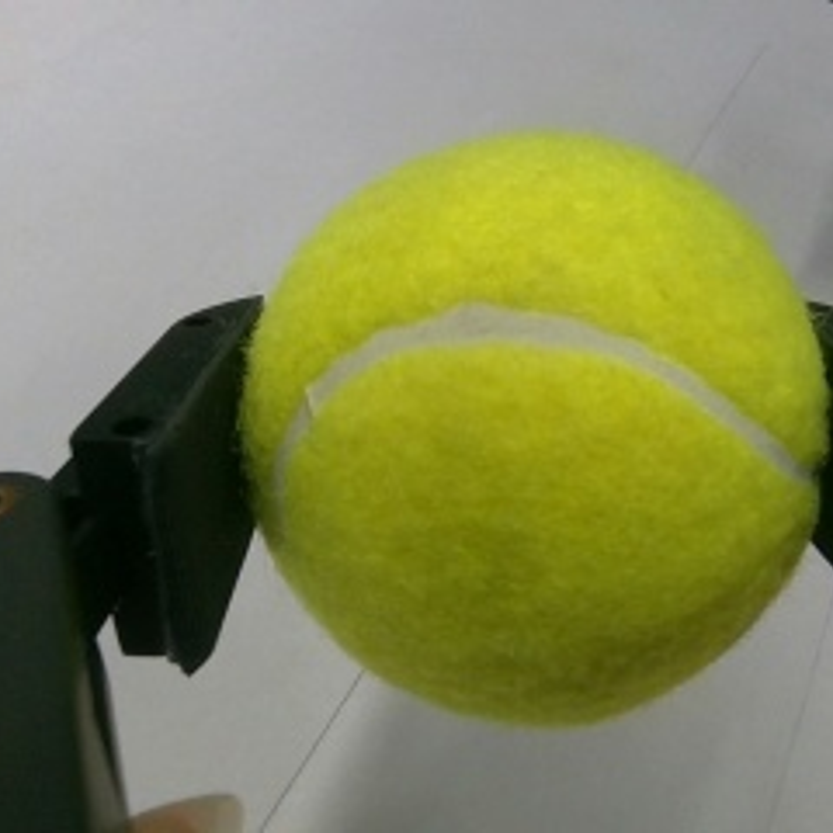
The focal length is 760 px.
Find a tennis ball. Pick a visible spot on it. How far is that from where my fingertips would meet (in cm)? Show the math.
Where the fingertips would meet: at (505, 384), depth ≈ 10.8 cm
Tennis ball: at (536, 390), depth ≈ 5.5 cm
Forward = object depth - fingertip depth = 5.5 - 10.8 = -5.3 cm
Right of the fingertips ≈ 0.0 cm
Down from the fingertips ≈ 0.3 cm
Straight-line distance = sqrt(forward^2 + right^2 + down^2) = sqrt((-5.3)^2 + 0.0^2 + 0.3^2) = 5.3 cm
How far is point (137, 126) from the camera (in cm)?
26.1
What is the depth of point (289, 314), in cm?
6.5
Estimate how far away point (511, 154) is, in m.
0.064
